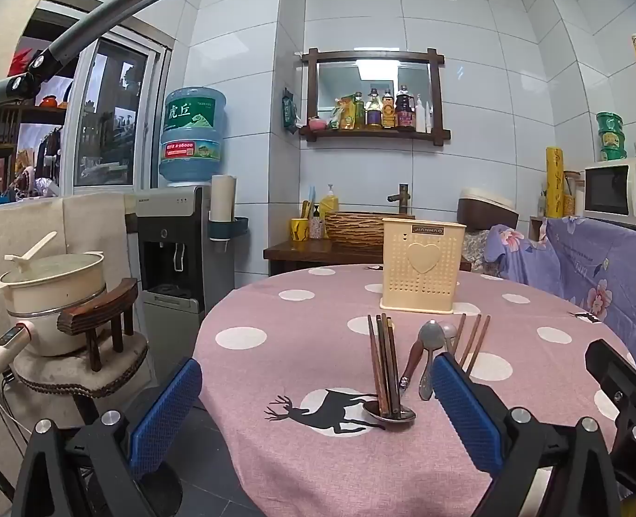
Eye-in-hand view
Is the spot at (225, 322) at less than 10 inches from the camera?
=> no
Checking: how far is the spot at (294, 187) from my camera right now in inches? Round it.
=> 56
Hey, which is nearer the camera, the spot at (166, 160) or the spot at (285, 172)?
=> spot at (166, 160)
What's the distance to the spot at (286, 126) from the camera position in inches? Round it.
=> 46
More than 9 inches between the camera and the spot at (281, 297)?
=> yes
Next, the distance between the spot at (294, 187) and the spot at (225, 322). Measure in inches. Round it.
=> 44
Give the depth of the spot at (350, 67) relative to the camera. Measure in inches. Round it.
=> 52
